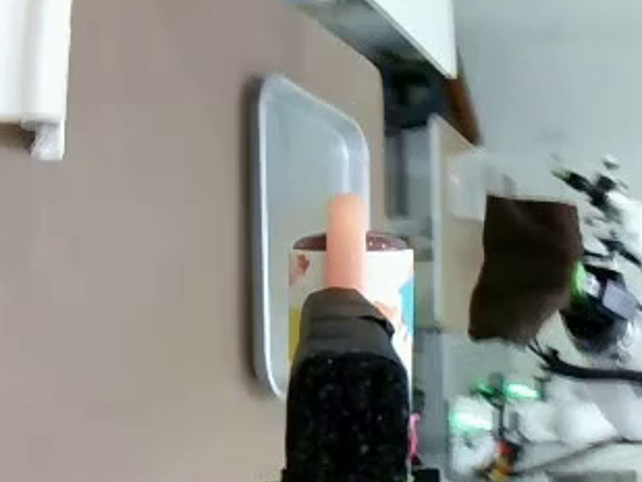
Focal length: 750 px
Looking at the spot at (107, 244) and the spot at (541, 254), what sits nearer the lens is the spot at (107, 244).
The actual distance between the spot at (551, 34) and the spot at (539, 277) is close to 3.24 m.
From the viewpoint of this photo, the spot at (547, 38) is 3.65 m away.
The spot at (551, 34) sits 3.64 m from the camera.
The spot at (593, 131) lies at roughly 3.51 m from the camera.
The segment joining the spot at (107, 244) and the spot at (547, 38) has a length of 3.49 m.
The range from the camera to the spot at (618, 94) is 3.46 m.
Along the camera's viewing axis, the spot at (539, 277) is 0.74 m out.
